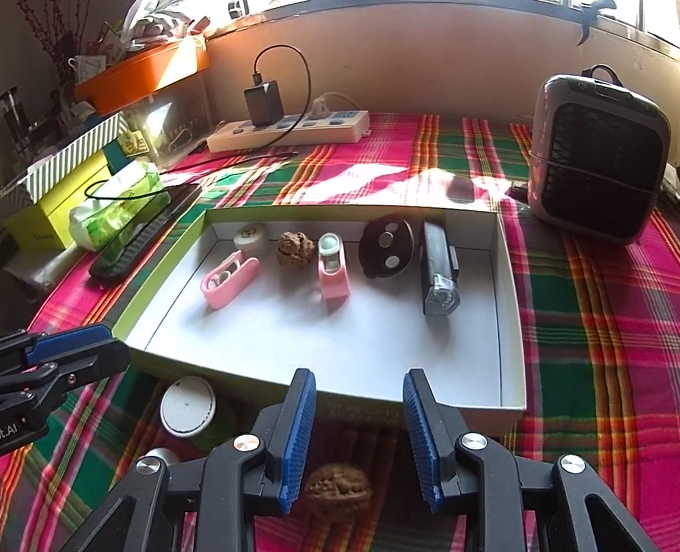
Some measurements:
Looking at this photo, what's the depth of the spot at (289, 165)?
approximately 39.3 cm

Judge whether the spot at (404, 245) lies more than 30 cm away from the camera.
no

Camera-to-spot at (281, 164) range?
approximately 40.3 cm

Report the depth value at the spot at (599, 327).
approximately 17.1 cm

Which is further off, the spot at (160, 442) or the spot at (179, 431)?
the spot at (160, 442)

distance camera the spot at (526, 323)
approximately 18.7 cm

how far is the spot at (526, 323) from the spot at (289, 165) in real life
approximately 31.9 cm

